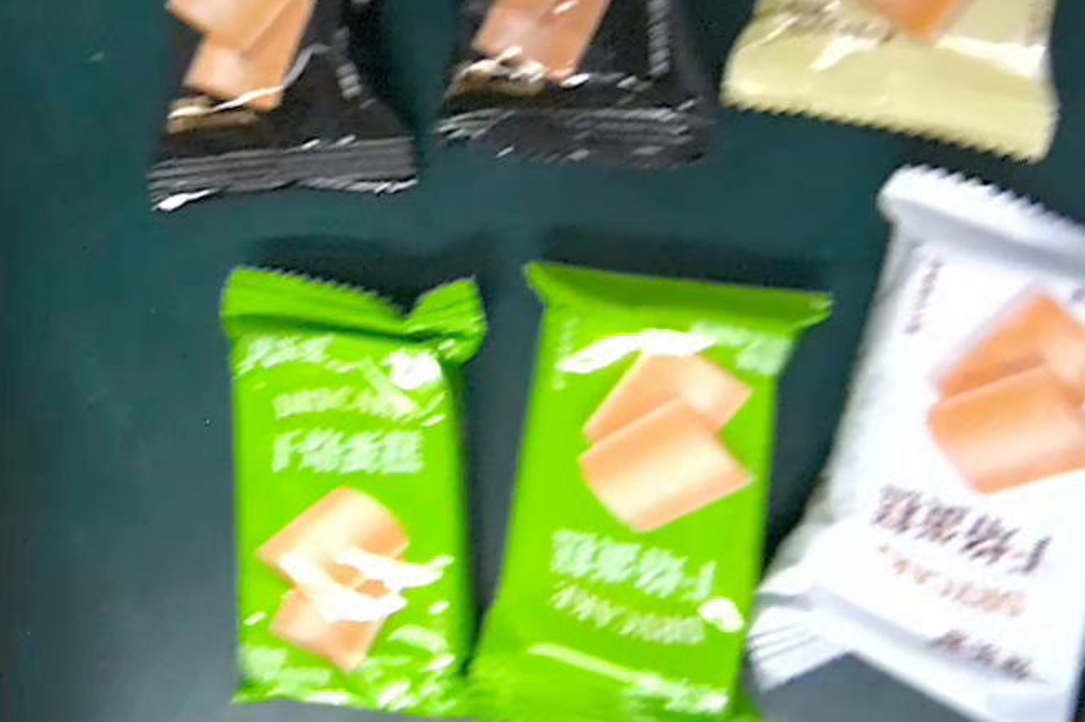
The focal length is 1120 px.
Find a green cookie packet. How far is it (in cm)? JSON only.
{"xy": [633, 548], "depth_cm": 20.3}
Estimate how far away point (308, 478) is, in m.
0.218
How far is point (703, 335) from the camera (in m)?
0.200
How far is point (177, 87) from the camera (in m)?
0.222
